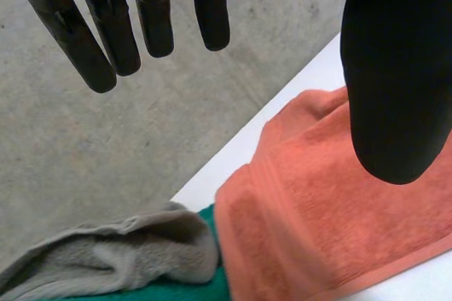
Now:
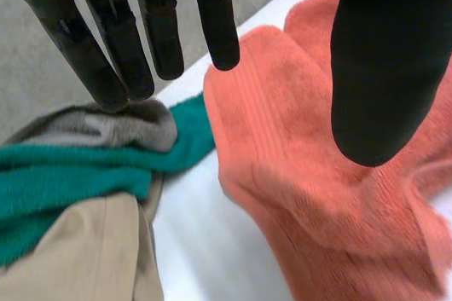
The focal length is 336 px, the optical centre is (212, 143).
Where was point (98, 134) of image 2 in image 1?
[113, 271]
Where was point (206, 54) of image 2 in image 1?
[231, 140]
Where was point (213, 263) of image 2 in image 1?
out of view
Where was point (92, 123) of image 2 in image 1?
[104, 255]
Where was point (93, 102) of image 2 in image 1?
[104, 226]
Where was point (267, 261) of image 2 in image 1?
out of view
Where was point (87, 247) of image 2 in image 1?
out of view
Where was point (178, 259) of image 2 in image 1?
out of view
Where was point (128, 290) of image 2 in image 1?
out of view
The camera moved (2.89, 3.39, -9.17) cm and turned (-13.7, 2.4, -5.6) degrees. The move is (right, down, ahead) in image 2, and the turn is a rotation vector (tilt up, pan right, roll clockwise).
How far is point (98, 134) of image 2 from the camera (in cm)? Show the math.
Same point in image 1: (113, 271)
Lens distortion: small
Corrected for the turn = (113, 271) rotated by (13.7, -2.4, 5.6) degrees = (96, 176)
Parallax in y = 176 - 134 = 42 px
Pixels from centre = 176 - 143 = 33 px
Depth = (focal length * move down - pixels from centre * move ahead) / parallax = (336 * 3.39 - 33 * (-9.17)) / 42 = (1139.04 - (-302.61)) / 42 = 1441.65 / 42 = 34.3 cm
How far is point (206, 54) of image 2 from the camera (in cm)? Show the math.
Same point in image 1: (231, 140)
Lens distortion: small
Corrected for the turn = (231, 140) rotated by (13.7, -2.4, 5.6) degrees = (221, 59)
Parallax in x = 221 - 206 = 15 px
Pixels from centre = 221 - 212 = 9 px
Depth = (focal length * move right - pixels from centre * move ahead) / parallax = (336 * 2.89 - 9 * (-9.17)) / 15 = (971.04 - (-82.53)) / 15 = 1053.57 / 15 = 70.2 cm
